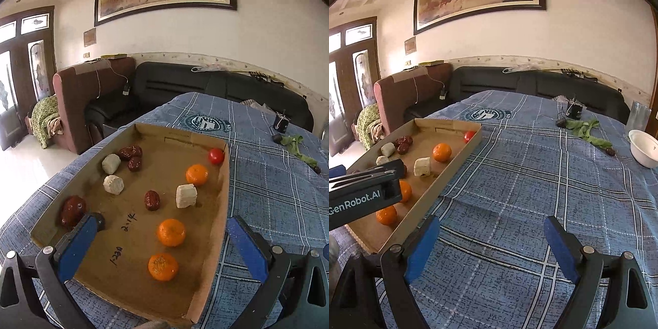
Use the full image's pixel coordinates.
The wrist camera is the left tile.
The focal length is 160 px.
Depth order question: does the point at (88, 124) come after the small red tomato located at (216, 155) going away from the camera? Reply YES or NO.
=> YES
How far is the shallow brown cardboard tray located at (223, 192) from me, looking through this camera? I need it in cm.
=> Close to 20.5cm.
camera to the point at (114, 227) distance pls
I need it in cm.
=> Roughly 17.9cm from the viewpoint.
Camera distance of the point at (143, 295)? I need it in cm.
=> Estimated at 11.7cm.
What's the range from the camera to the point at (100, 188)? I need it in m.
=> The depth is 0.227m.
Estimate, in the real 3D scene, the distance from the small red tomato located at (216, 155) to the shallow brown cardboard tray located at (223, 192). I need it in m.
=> approx 0.089m
